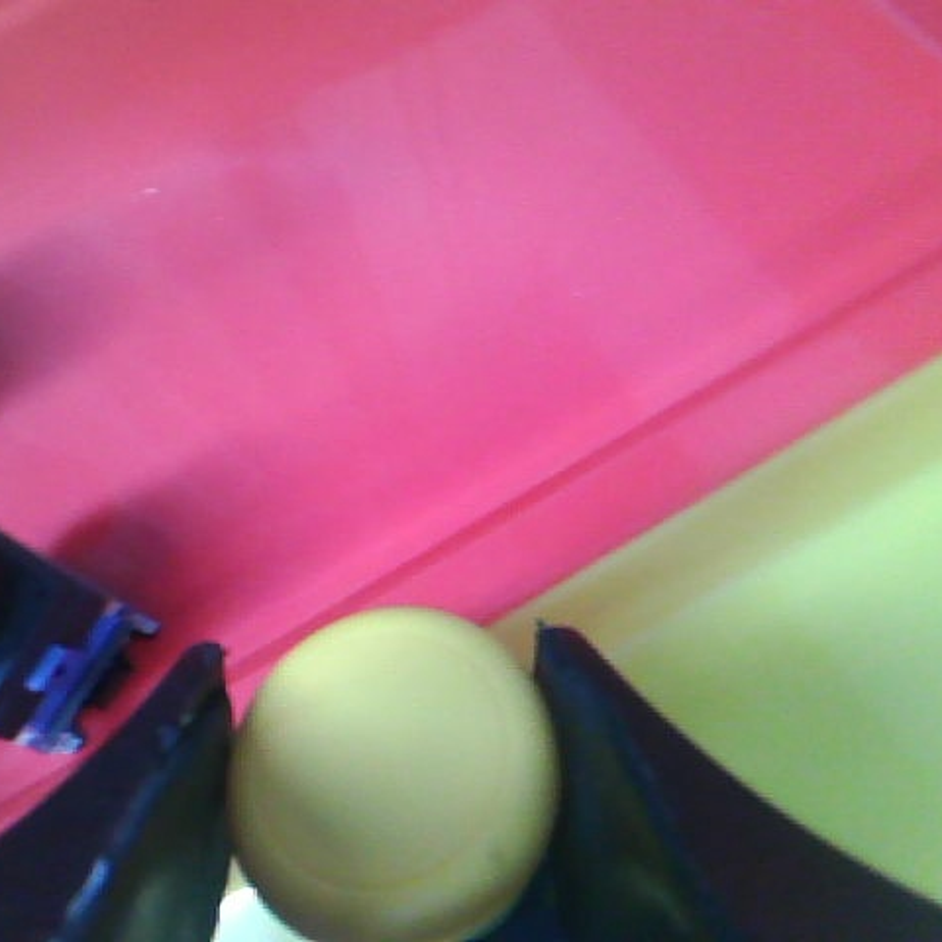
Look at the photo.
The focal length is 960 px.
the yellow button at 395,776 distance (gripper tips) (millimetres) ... 21
